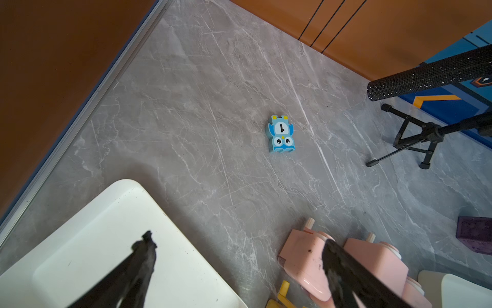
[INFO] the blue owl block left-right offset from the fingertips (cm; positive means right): +8
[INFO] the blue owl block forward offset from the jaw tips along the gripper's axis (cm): 26
